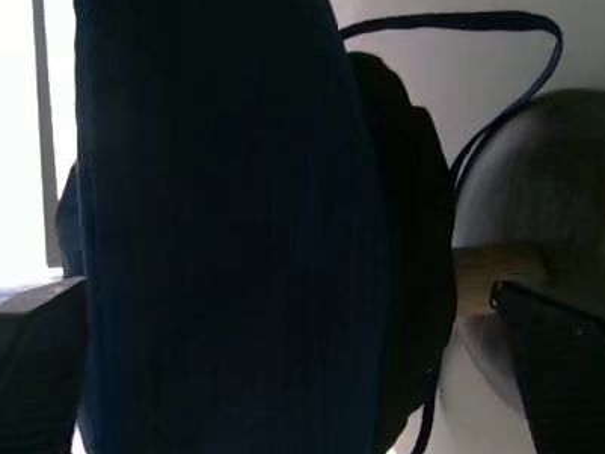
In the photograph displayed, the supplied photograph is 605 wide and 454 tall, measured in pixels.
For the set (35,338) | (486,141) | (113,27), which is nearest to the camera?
(35,338)

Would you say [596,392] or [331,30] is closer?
[596,392]

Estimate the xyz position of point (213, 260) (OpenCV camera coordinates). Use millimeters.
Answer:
(-15, 6, 102)

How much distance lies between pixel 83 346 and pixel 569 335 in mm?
74

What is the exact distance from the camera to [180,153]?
0.102 m

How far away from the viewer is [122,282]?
0.310 feet

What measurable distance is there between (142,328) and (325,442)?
0.041 m

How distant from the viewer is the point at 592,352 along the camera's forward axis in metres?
0.079

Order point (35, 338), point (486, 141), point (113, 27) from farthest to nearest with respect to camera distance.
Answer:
point (486, 141) → point (113, 27) → point (35, 338)

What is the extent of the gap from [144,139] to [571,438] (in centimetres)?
7.9

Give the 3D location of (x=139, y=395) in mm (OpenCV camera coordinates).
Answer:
(-27, 28, 94)

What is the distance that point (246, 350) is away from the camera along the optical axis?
10.3cm

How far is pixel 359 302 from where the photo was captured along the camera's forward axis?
0.112 metres

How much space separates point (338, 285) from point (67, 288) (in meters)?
0.048

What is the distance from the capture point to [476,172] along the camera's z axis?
0.223m

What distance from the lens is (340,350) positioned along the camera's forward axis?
0.111 meters

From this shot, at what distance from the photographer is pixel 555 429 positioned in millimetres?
87

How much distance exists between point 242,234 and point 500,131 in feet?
0.469

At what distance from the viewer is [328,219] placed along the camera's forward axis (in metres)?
0.111

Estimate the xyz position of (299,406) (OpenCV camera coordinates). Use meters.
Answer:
(-0.001, 0.033, 0.107)

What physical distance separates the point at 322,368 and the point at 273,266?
21mm

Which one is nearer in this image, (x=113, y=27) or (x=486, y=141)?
(x=113, y=27)
